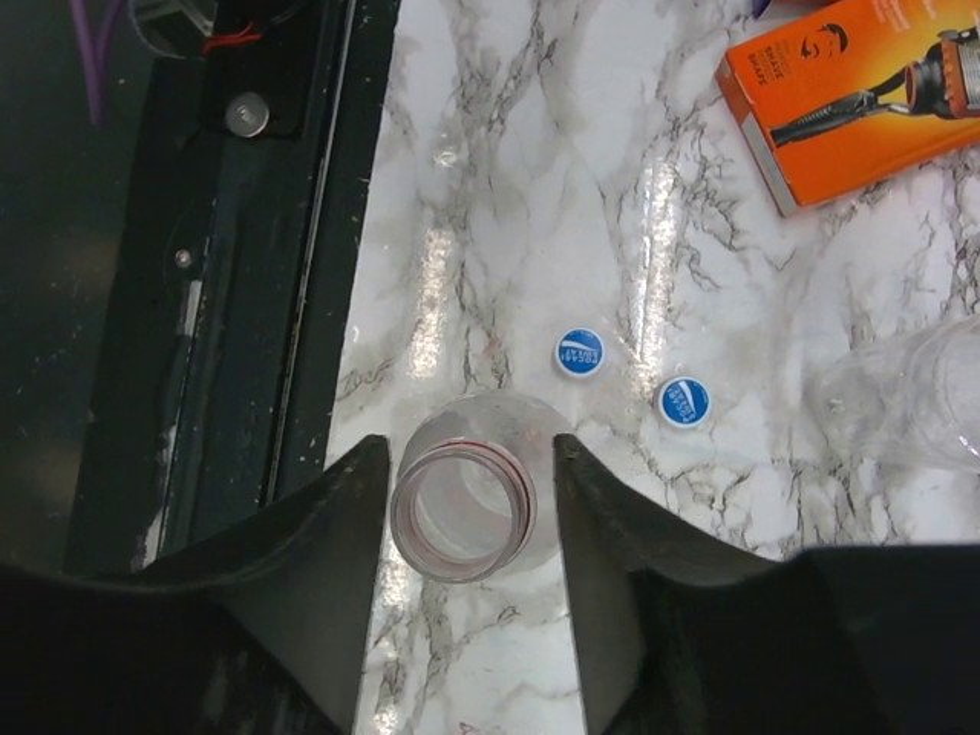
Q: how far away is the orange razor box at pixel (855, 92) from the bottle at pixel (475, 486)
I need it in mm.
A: 314mm
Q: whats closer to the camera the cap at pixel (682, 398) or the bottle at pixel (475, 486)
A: The bottle
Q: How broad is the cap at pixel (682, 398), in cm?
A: 2.8cm
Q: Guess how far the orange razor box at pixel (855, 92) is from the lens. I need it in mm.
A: 326mm
